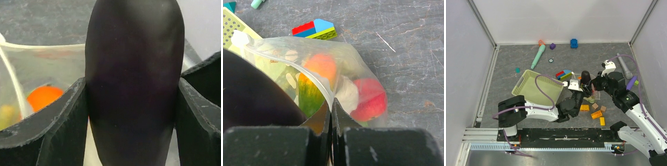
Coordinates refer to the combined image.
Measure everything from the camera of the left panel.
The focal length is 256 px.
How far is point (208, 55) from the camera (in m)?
0.72
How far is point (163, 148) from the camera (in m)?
0.14
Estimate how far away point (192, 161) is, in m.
0.09
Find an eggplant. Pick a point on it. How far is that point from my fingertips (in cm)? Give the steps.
Where the fingertips would meet: pixel (133, 85), depth ≈ 14.9 cm
Eggplant: pixel (133, 29), depth ≈ 10.6 cm
Ahead = object depth - fingertip depth = 10.6 - 14.9 = -4.3 cm
Right of the fingertips ≈ 0.1 cm
Down from the fingertips ≈ -2.8 cm
Straight-line distance = √(ahead² + right² + down²) = √((-4.3)² + 0.1² + (-2.8)²) = 5.1 cm
